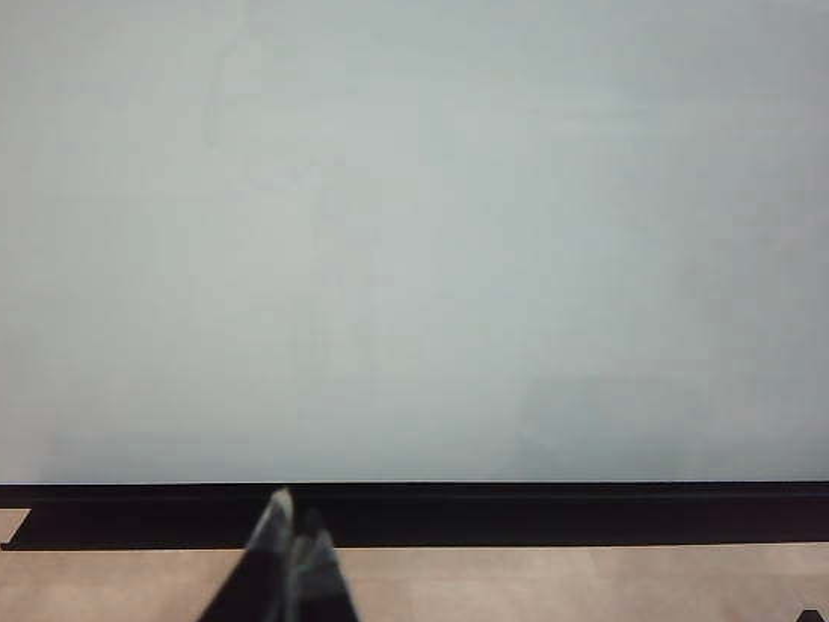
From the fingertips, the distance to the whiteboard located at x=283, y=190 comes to 263 millimeters.
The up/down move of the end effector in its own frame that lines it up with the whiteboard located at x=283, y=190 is 55 millimeters down.
